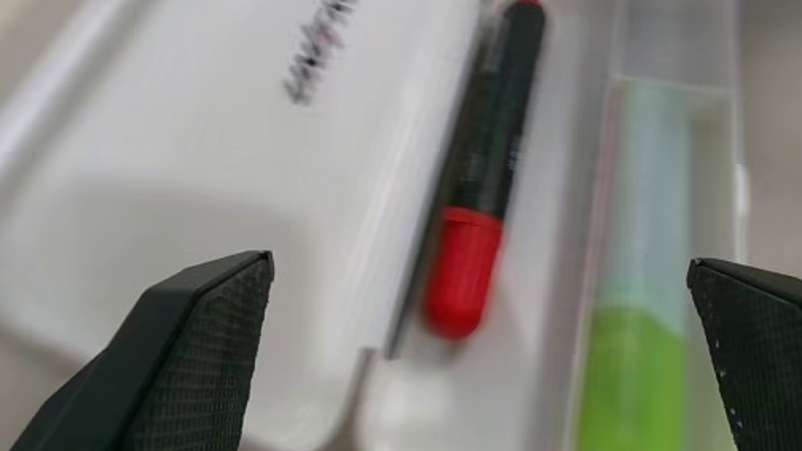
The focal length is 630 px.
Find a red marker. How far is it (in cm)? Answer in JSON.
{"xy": [459, 284], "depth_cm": 17.3}
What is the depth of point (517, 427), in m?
0.160
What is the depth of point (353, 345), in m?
0.170
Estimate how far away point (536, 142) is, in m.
0.200
